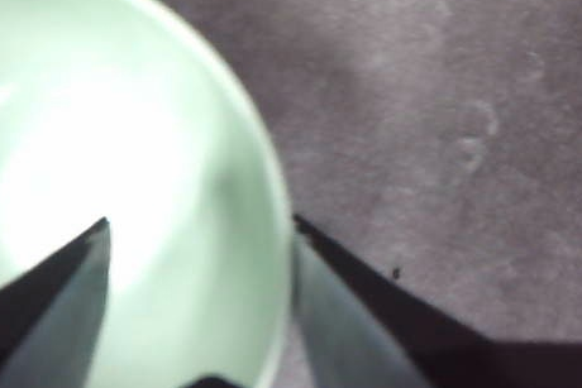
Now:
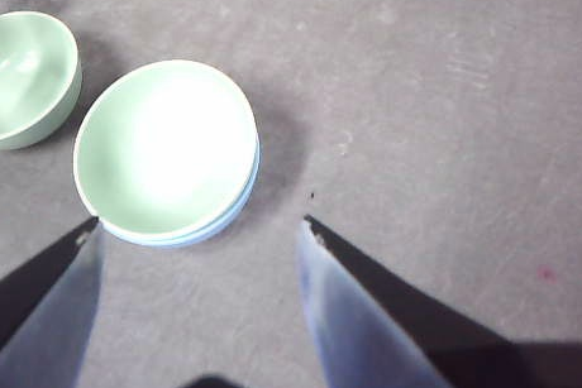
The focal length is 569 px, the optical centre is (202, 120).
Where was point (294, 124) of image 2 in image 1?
[348, 81]
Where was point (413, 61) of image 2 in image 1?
out of view
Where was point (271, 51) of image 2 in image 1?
out of view
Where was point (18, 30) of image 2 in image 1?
out of view
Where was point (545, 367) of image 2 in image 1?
on the gripper
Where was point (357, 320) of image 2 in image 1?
on the gripper
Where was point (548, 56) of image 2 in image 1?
out of view
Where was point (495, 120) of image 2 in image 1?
out of view
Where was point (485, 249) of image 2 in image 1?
out of view
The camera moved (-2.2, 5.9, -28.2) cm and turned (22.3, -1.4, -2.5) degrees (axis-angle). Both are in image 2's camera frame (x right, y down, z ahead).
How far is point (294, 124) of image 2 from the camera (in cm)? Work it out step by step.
Same point in image 1: (348, 81)
Lens distortion: small
With the camera's turn undone = (348, 81) rotated by (-22.3, 1.4, 2.5) degrees = (368, 317)
Disparity in y = 317 − 124 = 193 px
Pixels from centre = 317 − 120 = 197 px
Depth = (focal length × move down − pixels from centre × move ahead) ÷ disparity = (569 × 5.9 − 197 × (-28.2)) ÷ 193 = (3357.1 − (-5555.4)) ÷ 193 = 8912.5 ÷ 193 = 46.2 cm
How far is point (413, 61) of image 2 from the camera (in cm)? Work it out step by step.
Same point in image 1: out of view, so can't triangulate
Depth ≈ 47.1 cm
